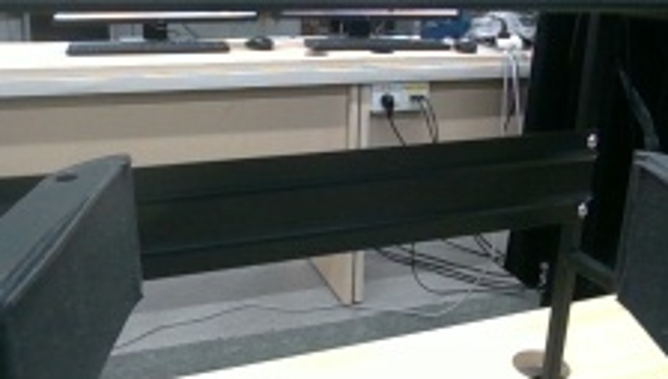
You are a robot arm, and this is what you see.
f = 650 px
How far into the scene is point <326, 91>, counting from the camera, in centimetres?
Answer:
Approximately 154.5 cm.
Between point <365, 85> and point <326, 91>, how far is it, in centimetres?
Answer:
Best guess: 9.5 cm.
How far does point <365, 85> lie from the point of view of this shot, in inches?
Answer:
Estimated at 61.1 in.
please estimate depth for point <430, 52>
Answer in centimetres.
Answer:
Its depth is about 169.4 cm.
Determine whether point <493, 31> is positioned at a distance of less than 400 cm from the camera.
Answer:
Yep.
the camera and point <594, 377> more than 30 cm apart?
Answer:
Yep.
